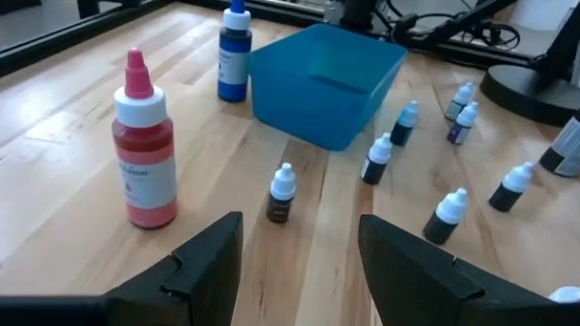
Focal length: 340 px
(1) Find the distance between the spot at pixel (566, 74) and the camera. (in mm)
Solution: about 586 mm
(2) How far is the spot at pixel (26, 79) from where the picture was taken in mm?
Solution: about 358 mm
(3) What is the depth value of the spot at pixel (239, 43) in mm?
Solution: about 351 mm
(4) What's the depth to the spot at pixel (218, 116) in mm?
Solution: about 360 mm
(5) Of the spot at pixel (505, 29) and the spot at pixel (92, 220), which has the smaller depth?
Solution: the spot at pixel (92, 220)
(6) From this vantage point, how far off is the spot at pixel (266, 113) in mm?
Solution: about 355 mm
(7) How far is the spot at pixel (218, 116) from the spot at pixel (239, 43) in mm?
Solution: about 78 mm
